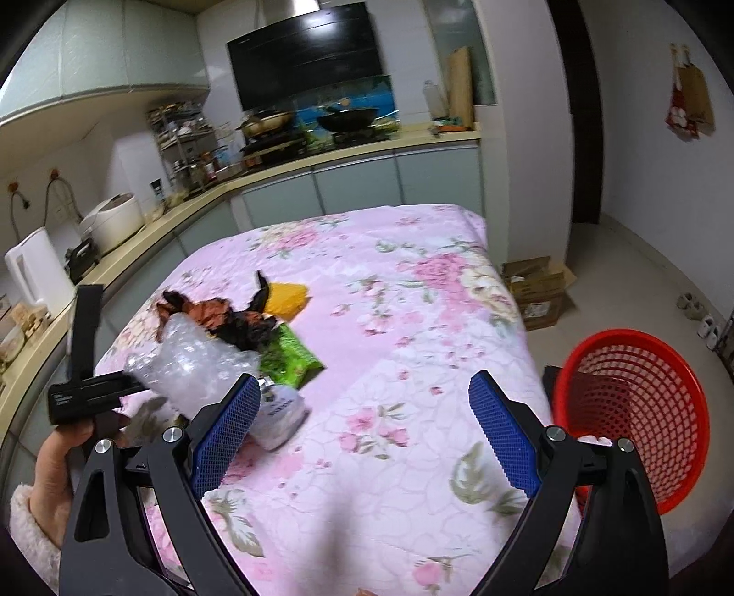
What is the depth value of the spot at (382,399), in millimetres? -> roughly 214 mm
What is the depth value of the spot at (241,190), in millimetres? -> roughly 1169 mm
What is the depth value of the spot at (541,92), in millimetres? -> roughly 643 mm
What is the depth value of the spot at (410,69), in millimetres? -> roughly 1223 mm
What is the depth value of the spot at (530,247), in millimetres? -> roughly 1028 mm
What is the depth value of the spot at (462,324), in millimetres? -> roughly 258 mm
